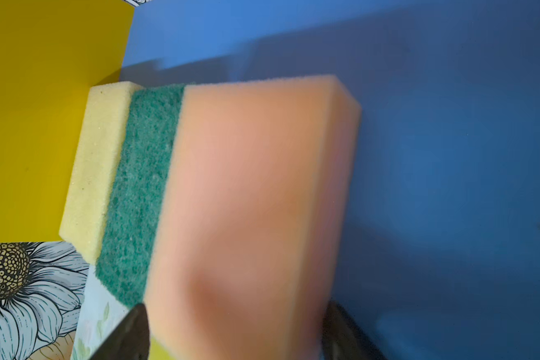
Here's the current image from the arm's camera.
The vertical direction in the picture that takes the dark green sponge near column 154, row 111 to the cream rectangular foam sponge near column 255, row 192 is down.
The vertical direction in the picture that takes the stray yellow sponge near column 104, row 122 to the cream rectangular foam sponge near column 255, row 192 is down.
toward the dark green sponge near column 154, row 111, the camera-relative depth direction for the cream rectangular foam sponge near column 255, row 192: farther
